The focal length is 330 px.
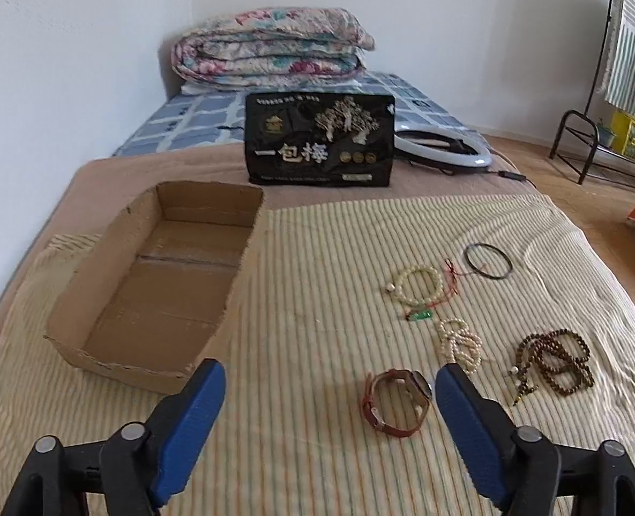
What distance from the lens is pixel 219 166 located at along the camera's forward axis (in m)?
0.571

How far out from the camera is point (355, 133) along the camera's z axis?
0.489m

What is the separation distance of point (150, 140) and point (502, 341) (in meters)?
0.866

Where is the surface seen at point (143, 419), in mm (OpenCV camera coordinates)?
(-154, 139, 236)

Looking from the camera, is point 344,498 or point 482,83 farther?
point 482,83

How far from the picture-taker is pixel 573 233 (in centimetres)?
45.9

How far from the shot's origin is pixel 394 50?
4.766ft

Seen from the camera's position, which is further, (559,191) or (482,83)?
(482,83)

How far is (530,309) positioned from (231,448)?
359 mm

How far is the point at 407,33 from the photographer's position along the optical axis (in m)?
1.387

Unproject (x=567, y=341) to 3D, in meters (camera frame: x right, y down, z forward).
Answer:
(0.295, 0.094, 0.298)

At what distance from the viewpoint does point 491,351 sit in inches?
11.65

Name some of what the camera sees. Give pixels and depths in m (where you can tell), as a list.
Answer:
- long brown bead necklace [554,364]
- cream bead bracelet [420,284]
- white pearl strand [460,345]
- black printed package [321,139]: 0.494 m
- folded quilt [273,48]: 1.021 m
- dark bangle [488,261]

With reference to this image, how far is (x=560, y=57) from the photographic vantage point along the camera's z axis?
1379 mm

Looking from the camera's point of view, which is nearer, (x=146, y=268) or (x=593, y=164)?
(x=146, y=268)

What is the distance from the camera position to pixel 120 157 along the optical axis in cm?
59.9

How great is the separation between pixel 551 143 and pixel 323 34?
1823mm

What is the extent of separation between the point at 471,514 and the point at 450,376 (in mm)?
196
